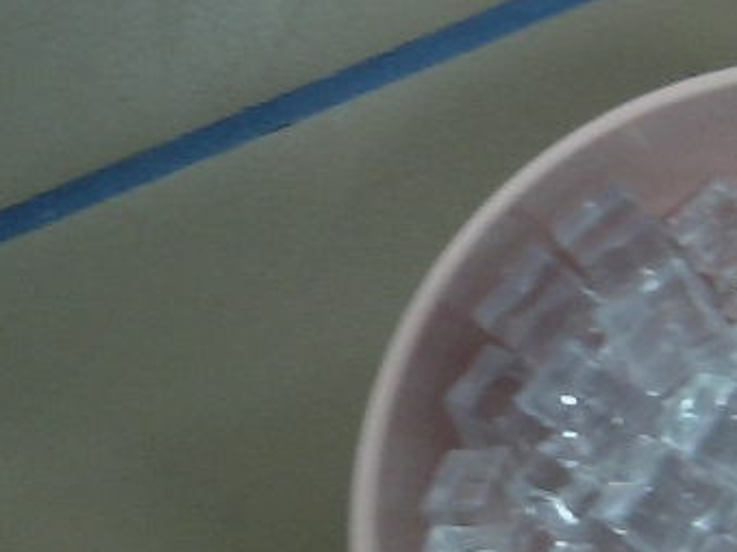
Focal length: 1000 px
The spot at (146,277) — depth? Maybe 31.1cm.
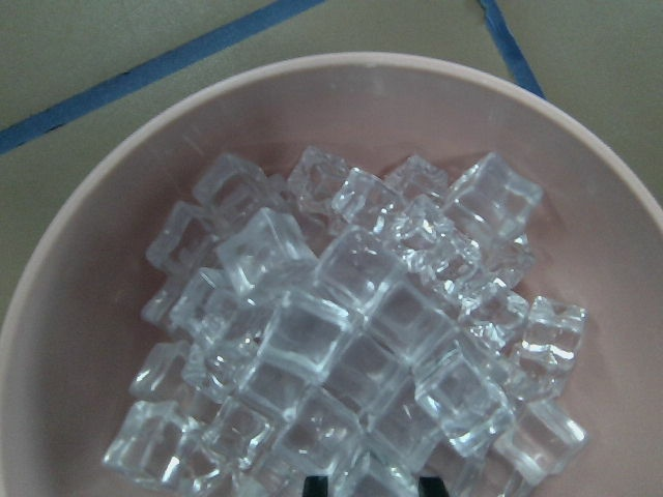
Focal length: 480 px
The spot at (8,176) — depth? Maybe 21.8cm.
